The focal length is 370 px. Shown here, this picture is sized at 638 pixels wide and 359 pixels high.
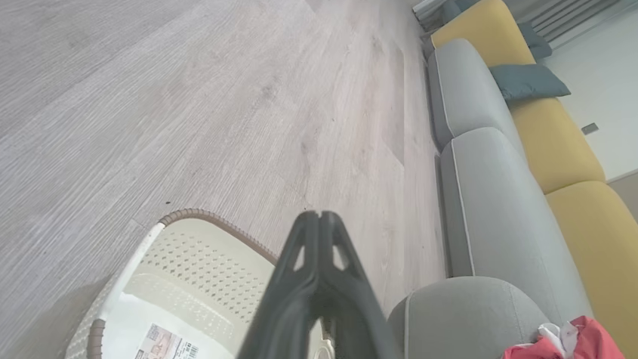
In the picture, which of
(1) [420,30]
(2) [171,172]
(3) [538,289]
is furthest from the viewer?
(1) [420,30]

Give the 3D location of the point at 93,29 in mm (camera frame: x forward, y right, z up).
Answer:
(648, -400, 266)

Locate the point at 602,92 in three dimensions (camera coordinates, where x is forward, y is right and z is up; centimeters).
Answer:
(286.4, 229.8, 70.6)

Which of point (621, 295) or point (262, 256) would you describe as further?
point (621, 295)

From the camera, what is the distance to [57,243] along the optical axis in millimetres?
466

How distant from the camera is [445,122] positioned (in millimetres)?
2085

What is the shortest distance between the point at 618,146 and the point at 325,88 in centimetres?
236.0

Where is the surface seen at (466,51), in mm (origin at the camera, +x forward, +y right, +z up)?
(2602, 1054, 920)

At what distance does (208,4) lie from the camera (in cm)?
95.5

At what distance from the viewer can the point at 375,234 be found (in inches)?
43.45

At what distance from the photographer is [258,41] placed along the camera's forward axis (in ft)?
3.52

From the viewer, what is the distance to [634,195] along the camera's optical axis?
6.780 feet

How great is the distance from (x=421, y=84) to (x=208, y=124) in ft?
6.84

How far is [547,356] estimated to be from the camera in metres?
0.59

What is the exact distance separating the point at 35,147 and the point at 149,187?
16.2 cm

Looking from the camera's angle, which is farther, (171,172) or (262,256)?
(171,172)

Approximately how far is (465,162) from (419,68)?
120.9cm

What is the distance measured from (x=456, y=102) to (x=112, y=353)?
2103 mm

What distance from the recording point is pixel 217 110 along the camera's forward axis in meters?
0.81

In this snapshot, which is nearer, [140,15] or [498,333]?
[498,333]

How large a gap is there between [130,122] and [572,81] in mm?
3725

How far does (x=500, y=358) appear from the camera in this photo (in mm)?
614

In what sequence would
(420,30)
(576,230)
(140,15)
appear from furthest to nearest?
(420,30) → (576,230) → (140,15)
